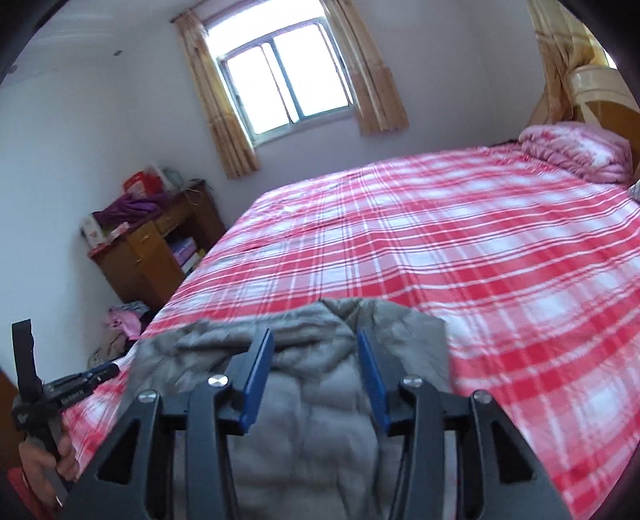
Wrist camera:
Is the gap between the camera and the spot at (199, 125) smaller than 87 cm? (Y/N)
Answer:
N
camera to the spot at (458, 392) distance pls
Answer in centimeters. Answer in a sentence.
Answer:
I'd say 20.0 cm.
Distance, the spot at (182, 352) to the spot at (213, 269) in centimeters? Tell me briefly.
Answer:
Just about 35.6 cm.
Please report the distance between the lens and the spot at (330, 475). Answer in centimeters. Tell me briefly.
Answer:
Around 15.3 cm.
